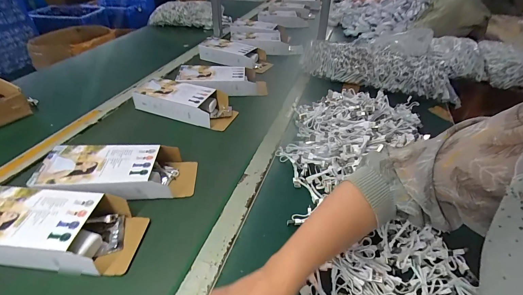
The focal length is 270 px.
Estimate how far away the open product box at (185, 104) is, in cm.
70.2
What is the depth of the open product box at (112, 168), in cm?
49.7
